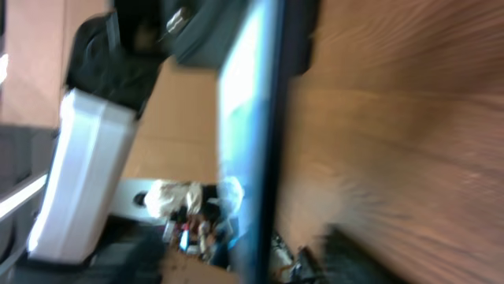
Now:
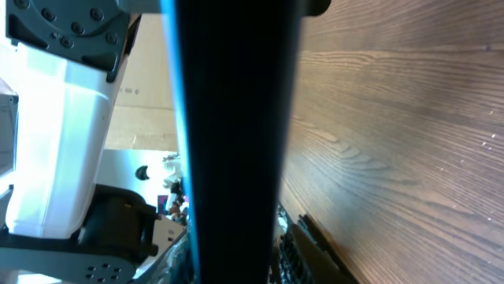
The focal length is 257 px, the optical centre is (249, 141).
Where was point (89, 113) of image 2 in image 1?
[107, 153]
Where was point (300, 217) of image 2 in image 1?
[299, 249]
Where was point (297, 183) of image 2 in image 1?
[297, 215]
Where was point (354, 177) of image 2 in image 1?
[351, 210]
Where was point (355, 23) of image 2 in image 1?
[348, 66]
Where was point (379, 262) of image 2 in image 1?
out of view
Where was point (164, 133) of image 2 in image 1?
[166, 163]
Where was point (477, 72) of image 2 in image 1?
[455, 117]
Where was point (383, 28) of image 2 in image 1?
[372, 73]
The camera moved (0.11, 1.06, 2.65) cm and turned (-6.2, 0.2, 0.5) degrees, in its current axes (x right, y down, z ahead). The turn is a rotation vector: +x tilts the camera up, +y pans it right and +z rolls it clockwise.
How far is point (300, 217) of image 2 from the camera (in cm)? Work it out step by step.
In image 1: (299, 249)
Lens distortion: small
Without the rotation = (299, 249) rotated by (6.2, -0.2, -0.5) degrees = (297, 217)
Shift in x = 297 - 300 = -3 px, too small to triangulate
Depth: about 61.5 cm
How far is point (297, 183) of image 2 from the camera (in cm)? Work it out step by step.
In image 1: (297, 215)
Lens distortion: small
Without the rotation = (297, 215) rotated by (6.2, -0.2, -0.5) degrees = (295, 185)
Shift in x = 295 - 297 = -2 px, too small to triangulate
Depth: about 65.9 cm
